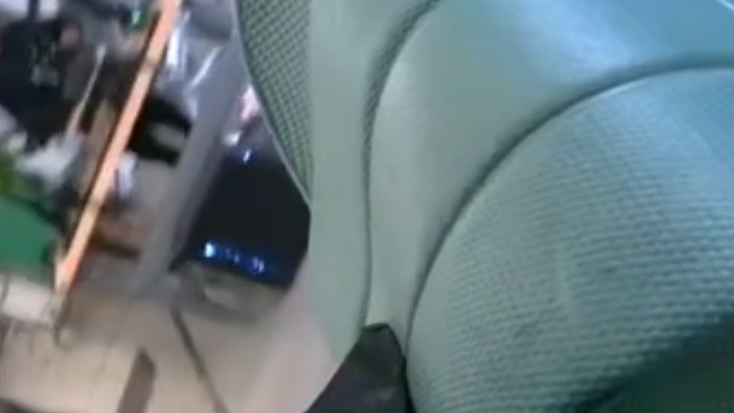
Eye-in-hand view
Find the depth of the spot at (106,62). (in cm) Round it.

281

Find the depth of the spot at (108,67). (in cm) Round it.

282

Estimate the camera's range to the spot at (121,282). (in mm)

2964

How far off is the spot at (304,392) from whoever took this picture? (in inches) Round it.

100

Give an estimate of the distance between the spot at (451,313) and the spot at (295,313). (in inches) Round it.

109

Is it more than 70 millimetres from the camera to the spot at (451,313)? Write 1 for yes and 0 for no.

1

